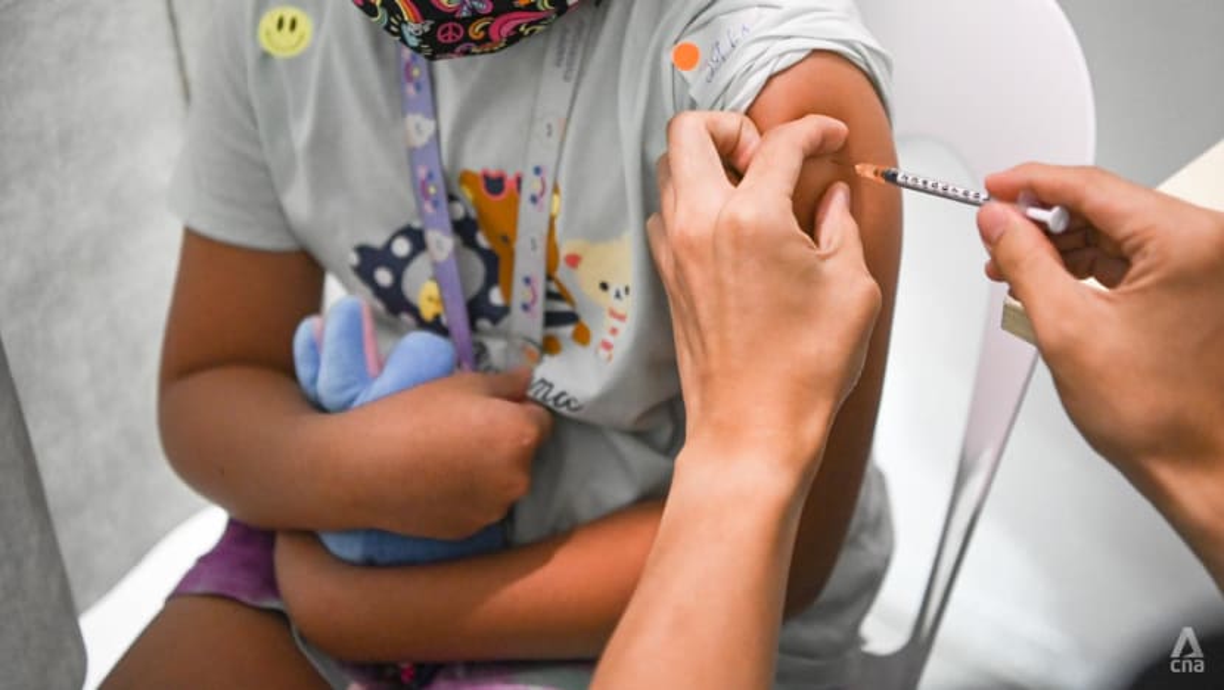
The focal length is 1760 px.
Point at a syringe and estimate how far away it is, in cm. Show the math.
Position in the image: (962, 193)
Edge pixels: (854, 167), (1069, 221)
Apparent size = √((1069 - 854)² + (221 - 167)²) = 222 px
Actual size ≈ 9.2 cm
Depth = focal length × actual size / apparent size = 1760 × 9.2 / 222 = 72.9 cm
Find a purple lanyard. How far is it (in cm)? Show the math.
Position in the image: (530, 204)
Edge pixels: (465, 369), (571, 12)
Apparent size = √((571 - 465)² + (369 - 12)²) = 372 px
Actual size ≈ 18.1 cm
Depth = focal length × actual size / apparent size = 1760 × 18.1 / 372 = 85.6 cm
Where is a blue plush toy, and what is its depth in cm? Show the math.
Position in the image: (362, 382)
Edge pixels: (341, 300), (421, 562)
Apparent size = √((421 - 341)² + (562 - 300)²) = 274 px
Actual size ≈ 13.8 cm
Depth = focal length × actual size / apparent size = 1760 × 13.8 / 274 = 88.6 cm
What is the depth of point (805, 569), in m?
0.85
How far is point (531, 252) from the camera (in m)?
0.85
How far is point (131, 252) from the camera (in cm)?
113.3
